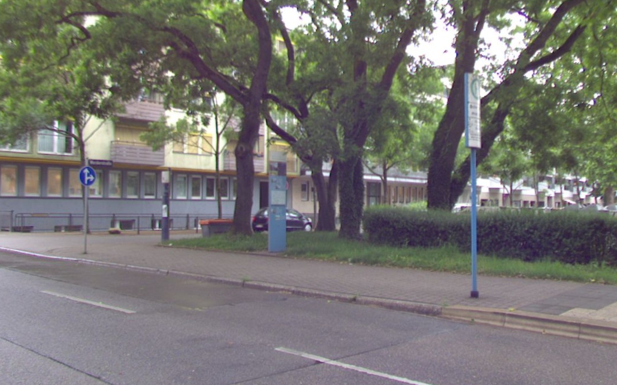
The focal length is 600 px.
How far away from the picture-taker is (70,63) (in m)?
24.1

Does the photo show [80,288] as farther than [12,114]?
No

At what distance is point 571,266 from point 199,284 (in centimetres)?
767

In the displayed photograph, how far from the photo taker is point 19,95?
2420 cm

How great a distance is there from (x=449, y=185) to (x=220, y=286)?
1194cm

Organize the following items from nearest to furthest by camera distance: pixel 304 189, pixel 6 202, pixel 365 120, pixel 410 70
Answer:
1. pixel 365 120
2. pixel 410 70
3. pixel 6 202
4. pixel 304 189

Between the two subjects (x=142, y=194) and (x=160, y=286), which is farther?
(x=142, y=194)

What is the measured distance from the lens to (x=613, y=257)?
13120 mm

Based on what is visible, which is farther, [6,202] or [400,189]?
[400,189]

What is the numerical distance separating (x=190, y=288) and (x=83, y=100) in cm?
1650

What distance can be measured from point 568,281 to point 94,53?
2020cm

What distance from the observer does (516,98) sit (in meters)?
20.8

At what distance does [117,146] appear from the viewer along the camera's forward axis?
37.8 m

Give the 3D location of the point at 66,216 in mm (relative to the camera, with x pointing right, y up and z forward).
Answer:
(-14657, -1413, 37197)

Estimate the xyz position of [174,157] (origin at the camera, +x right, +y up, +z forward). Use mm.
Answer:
(-9182, 2324, 41721)

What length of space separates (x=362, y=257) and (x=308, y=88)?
10.1 metres

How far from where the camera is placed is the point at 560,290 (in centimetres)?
975

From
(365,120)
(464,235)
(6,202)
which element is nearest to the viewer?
(464,235)

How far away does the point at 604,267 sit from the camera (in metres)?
11.6

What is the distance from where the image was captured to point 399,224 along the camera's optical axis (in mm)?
16731

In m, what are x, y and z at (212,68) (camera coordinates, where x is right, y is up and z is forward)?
(-3.62, 4.57, 22.83)

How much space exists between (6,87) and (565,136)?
20.4 metres

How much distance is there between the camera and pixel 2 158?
110 feet
